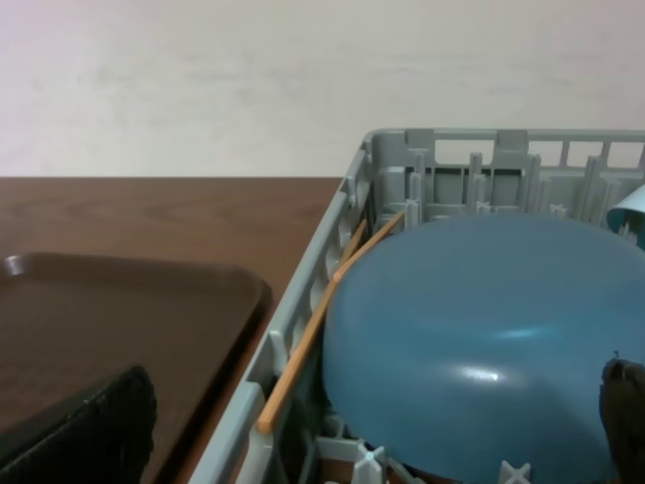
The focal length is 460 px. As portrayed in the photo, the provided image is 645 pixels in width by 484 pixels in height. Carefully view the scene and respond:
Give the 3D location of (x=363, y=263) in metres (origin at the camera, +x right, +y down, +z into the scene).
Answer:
(0.025, 0.013, 0.267)

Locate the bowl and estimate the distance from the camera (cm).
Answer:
[514, 342], 18.1 cm

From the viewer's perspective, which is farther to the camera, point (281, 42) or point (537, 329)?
point (281, 42)

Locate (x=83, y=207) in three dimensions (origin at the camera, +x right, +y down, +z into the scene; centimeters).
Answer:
(-30.5, -4.4, 61.3)

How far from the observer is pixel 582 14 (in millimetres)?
457

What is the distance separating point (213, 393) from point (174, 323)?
89 mm

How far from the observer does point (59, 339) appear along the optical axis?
387mm

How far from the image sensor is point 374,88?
1.796 ft

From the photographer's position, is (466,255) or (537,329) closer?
(537,329)

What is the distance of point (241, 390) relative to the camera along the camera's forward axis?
0.19m

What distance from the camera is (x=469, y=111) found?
535mm

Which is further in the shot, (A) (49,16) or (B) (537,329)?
(A) (49,16)

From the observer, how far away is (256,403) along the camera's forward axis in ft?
0.63

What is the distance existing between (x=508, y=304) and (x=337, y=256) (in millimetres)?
147

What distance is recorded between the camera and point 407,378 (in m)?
0.19

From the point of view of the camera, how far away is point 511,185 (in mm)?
454

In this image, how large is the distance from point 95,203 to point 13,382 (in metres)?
0.32

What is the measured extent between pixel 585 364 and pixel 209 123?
21.88 inches
